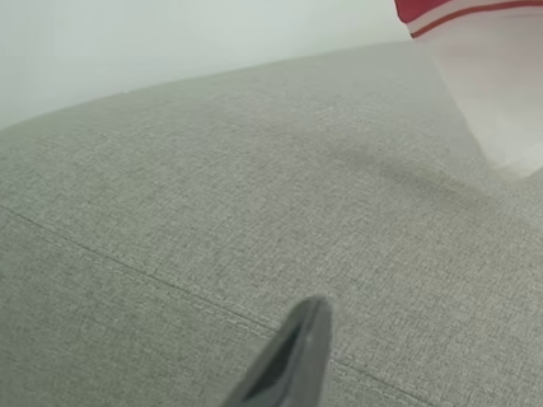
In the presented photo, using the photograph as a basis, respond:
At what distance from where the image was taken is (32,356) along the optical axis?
0.369m

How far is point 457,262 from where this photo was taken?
0.353 metres

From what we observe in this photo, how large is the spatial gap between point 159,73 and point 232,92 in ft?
0.378

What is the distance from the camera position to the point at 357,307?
0.323m

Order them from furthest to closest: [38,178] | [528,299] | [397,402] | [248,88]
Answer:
[248,88]
[38,178]
[528,299]
[397,402]

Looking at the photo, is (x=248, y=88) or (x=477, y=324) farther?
(x=248, y=88)

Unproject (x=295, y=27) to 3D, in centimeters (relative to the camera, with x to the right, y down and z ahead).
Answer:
(3.6, -21.2, 79.3)

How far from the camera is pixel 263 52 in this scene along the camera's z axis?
0.761m

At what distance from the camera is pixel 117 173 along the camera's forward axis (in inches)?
15.89

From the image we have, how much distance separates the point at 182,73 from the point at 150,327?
37.6 centimetres

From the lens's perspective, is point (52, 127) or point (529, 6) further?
point (52, 127)

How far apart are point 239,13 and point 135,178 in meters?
0.357

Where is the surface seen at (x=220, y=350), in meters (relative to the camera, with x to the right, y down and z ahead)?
(-0.024, 0.074, 0.323)

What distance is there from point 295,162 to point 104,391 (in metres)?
0.185

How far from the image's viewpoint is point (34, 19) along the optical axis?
51.9cm

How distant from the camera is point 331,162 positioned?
43.9 centimetres

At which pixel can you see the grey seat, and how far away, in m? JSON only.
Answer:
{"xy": [349, 232], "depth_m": 0.370}

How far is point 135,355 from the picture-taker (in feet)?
1.117
